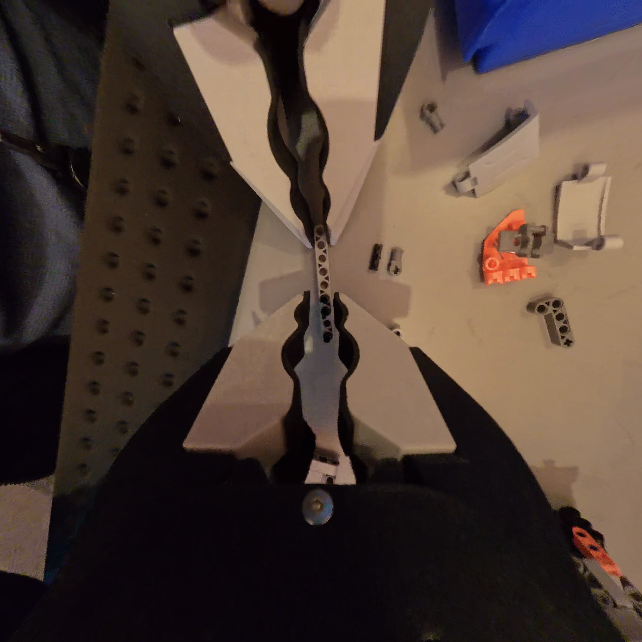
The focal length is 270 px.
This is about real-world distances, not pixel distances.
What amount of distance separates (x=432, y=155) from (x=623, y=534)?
27.5cm

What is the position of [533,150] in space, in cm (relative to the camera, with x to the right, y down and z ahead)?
(11.0, -8.8, 13.9)

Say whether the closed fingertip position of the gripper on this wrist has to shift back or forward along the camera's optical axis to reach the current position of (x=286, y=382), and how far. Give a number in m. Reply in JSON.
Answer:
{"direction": "back", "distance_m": 0.072}

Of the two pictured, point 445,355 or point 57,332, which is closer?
point 445,355

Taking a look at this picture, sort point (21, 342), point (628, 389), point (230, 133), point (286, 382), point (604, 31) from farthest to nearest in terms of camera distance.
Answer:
point (21, 342), point (628, 389), point (604, 31), point (230, 133), point (286, 382)

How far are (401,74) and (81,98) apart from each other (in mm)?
228

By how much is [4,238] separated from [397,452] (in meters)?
0.24

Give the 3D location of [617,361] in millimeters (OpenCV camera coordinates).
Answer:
(179, 24, 163)

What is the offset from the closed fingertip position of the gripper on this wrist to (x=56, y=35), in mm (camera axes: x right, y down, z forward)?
(-178, -177, 28)

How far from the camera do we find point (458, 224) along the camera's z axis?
0.525 ft

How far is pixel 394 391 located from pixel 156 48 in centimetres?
13.0

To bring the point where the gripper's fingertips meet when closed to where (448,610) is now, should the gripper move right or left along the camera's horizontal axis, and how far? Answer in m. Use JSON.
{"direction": "right", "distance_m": 0.018}

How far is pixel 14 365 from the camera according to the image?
0.660 ft

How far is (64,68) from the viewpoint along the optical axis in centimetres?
18.1

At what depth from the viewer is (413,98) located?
152 mm

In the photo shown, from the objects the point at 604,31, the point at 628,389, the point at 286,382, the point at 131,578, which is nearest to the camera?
the point at 131,578

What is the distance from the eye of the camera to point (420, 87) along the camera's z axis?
0.493ft

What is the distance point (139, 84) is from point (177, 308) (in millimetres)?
122

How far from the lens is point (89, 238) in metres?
0.16

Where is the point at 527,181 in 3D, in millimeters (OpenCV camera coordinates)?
(117, -79, 153)

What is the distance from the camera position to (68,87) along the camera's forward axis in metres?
0.18

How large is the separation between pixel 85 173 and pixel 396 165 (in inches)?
7.97

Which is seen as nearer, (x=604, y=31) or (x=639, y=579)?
(x=604, y=31)

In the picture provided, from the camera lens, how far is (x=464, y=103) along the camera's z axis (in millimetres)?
149

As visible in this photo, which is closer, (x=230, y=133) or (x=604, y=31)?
(x=230, y=133)

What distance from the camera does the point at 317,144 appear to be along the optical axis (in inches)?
6.30

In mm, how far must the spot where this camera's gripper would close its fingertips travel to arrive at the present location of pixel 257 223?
65
